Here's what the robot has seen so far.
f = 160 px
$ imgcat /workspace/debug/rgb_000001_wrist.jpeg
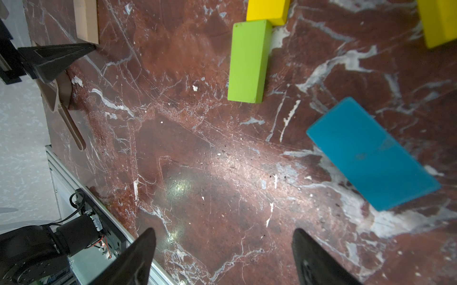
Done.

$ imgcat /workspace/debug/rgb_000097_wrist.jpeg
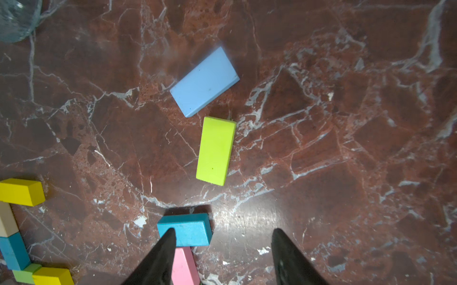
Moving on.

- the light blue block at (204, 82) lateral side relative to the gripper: Left.
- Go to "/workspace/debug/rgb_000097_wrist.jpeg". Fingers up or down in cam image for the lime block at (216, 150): Up.
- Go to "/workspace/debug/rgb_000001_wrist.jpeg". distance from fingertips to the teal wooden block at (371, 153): 9.6 centimetres.
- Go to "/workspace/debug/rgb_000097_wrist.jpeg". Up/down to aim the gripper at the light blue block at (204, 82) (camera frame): Up.
